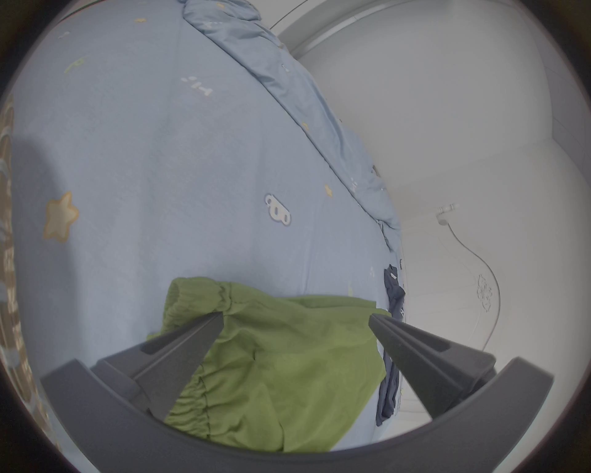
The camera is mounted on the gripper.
3D dist the spot at column 423, row 256 to the spot at column 402, row 160 - 952 millimeters
3D dist the spot at column 316, row 373 to the spot at column 156, row 313 - 205 millimeters
3D dist the spot at column 427, row 269 to the spot at column 275, row 255 - 1176 millimeters
depth at the spot at column 423, row 256 - 954 millimeters
the spot at column 413, row 132 depth estimate - 1037 millimeters
